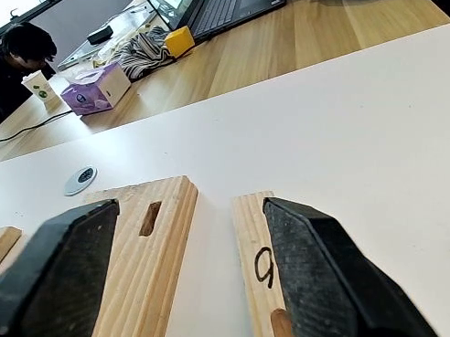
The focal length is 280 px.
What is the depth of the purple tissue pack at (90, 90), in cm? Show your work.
True span ~ 14.8 cm
Endpoints: (63, 98), (129, 81)
Span in the image = sqrt((129 - 63)**2 + (98 - 81)**2) = 68 px
Depth = focal length * true span / span in the image = 280 * 14.8 / 68 = 60.9 cm
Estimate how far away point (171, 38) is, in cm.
60.4
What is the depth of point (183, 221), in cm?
23.8
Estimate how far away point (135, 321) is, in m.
0.175
